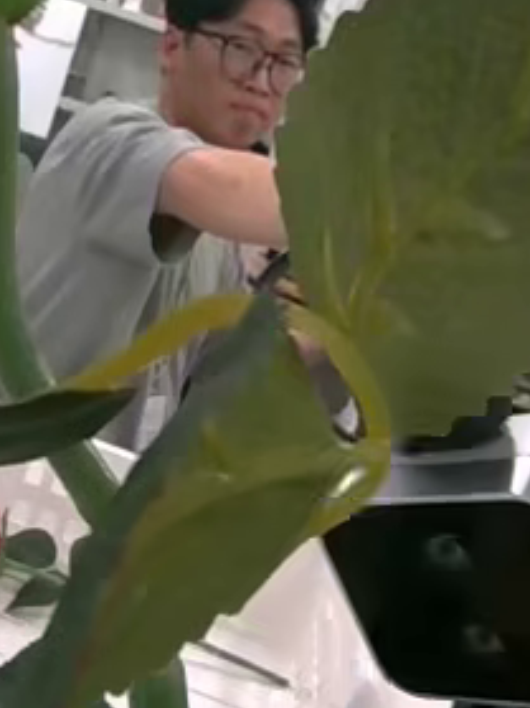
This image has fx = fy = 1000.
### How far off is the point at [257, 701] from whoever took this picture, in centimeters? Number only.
76.1

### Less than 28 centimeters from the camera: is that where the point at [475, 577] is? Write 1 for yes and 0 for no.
1

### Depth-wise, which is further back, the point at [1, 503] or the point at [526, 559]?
point at [1, 503]

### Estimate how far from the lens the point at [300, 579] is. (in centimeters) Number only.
86.3

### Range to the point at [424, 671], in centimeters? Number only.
17.1

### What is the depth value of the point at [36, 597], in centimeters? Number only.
76.4

